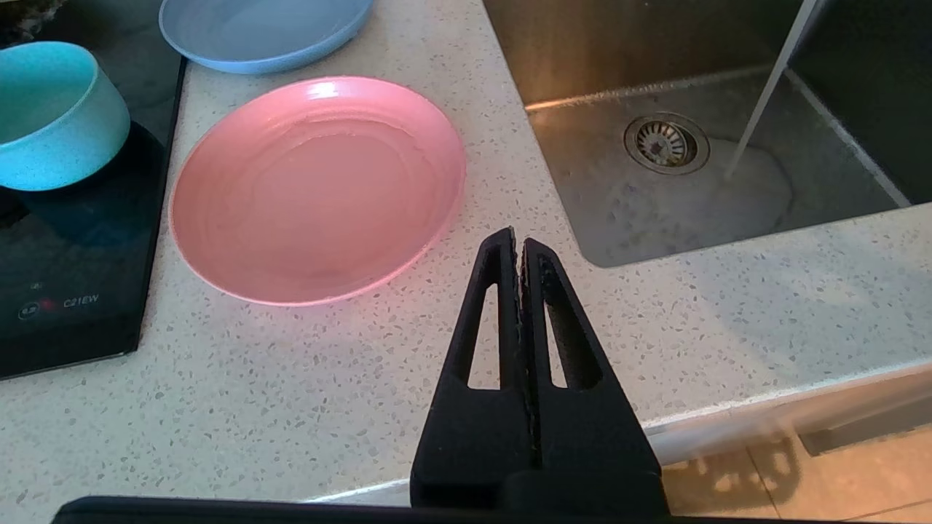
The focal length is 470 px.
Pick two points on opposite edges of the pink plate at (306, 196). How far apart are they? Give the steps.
Physical size ≈ 20.9 cm
Endpoints: (179, 251), (456, 132)
Apparent size = √((456 - 179)² + (251 - 132)²) = 301 px
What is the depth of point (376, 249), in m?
0.33
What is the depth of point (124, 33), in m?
0.48
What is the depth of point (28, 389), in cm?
28.2
